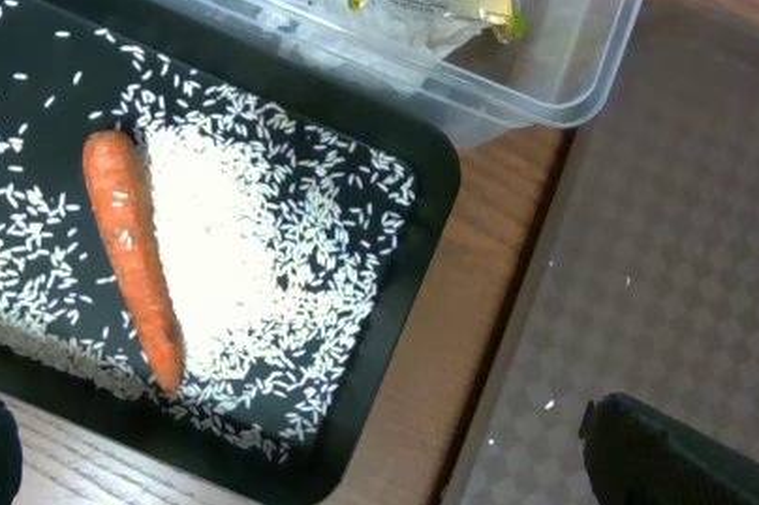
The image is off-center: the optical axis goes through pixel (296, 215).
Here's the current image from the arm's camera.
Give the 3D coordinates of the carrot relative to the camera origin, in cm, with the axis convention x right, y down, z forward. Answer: [-8.5, -1.7, 28.6]
